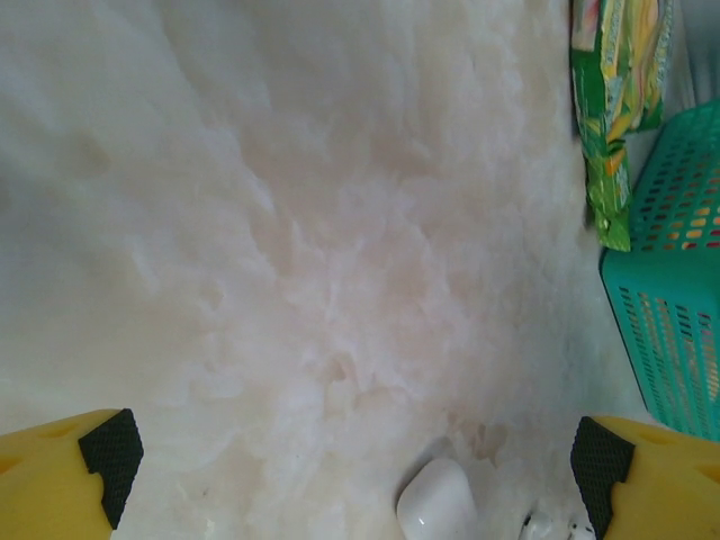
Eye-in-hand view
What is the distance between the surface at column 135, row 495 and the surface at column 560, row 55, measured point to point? 0.318 m
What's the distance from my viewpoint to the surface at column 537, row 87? 0.262 m
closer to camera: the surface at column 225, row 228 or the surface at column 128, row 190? the surface at column 128, row 190
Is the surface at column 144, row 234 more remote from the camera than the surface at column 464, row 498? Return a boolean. false
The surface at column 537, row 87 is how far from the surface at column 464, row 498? 0.238 m
